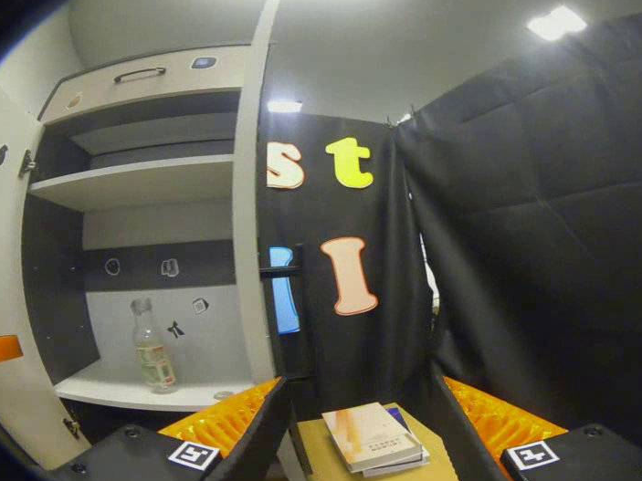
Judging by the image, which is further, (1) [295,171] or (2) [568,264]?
(1) [295,171]

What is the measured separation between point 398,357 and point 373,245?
1.628ft

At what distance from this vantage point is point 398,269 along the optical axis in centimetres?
105.0

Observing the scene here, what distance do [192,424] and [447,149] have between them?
3.470 ft

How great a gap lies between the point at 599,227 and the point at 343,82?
1872 millimetres

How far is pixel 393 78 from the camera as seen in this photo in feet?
5.586

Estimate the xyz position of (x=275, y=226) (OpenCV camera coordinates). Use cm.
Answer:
(-15.5, -5.3, 97.0)

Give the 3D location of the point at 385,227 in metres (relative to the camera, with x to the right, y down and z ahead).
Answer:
(0.250, -0.058, 1.098)

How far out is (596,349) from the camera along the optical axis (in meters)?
0.386

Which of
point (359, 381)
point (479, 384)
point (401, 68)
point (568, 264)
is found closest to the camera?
point (568, 264)

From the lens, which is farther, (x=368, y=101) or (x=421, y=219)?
(x=368, y=101)

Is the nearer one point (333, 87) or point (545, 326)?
point (545, 326)

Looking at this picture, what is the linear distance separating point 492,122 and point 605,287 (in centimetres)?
61.9

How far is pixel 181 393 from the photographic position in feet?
1.396

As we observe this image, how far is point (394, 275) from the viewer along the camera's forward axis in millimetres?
1043

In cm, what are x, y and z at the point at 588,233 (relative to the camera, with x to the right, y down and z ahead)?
(58.9, -3.2, 43.9)

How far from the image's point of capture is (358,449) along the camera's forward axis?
47.4cm

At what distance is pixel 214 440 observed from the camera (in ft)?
0.248

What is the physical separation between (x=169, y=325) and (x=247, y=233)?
56.7cm

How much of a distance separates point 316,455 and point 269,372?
68.1cm

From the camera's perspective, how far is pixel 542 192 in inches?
22.07

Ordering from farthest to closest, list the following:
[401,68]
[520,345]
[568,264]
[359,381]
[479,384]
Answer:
[401,68] → [359,381] → [479,384] → [520,345] → [568,264]

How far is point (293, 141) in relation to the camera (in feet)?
3.552
